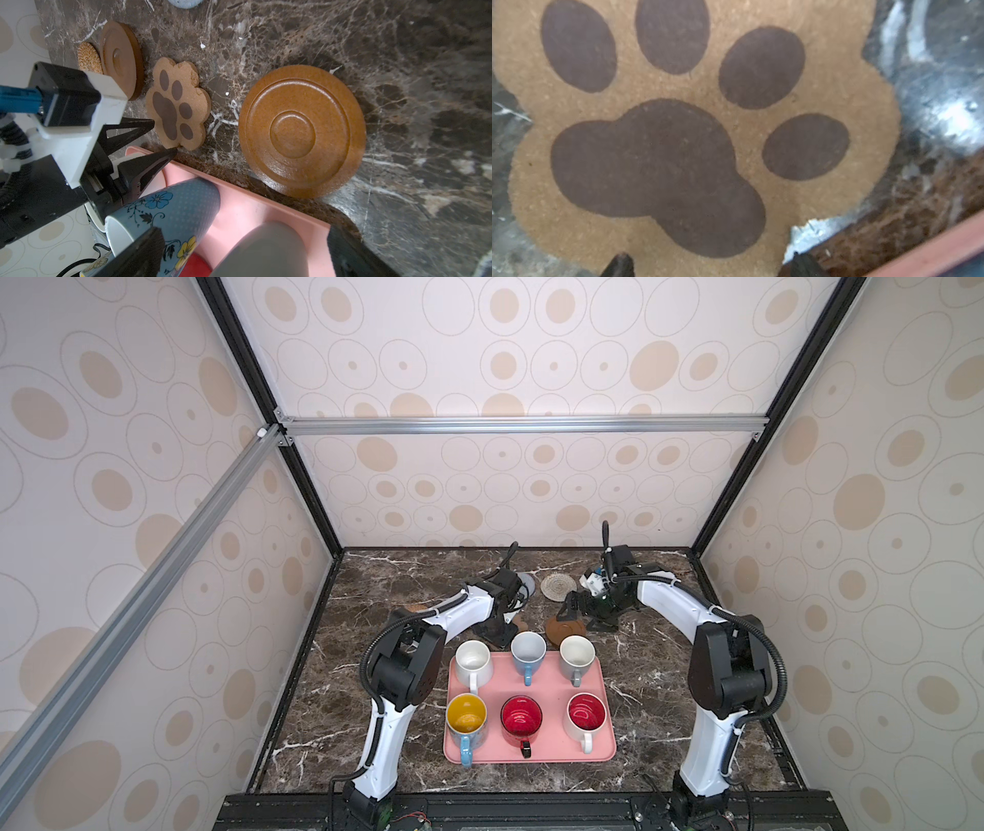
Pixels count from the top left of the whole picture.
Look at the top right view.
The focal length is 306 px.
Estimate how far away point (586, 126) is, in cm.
9.1
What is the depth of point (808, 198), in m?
0.10
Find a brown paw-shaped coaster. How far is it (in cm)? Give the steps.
Location: (691, 90)
Edge pixels: (522, 108), (861, 50)
Span in the image = sqrt((861 - 522)^2 + (108 - 50)^2) = 344 px
Physical span ≈ 9.9 cm
Depth = focal length * physical span / span in the image = 306 * 9.9 / 344 = 8.8 cm
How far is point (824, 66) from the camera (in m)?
0.09
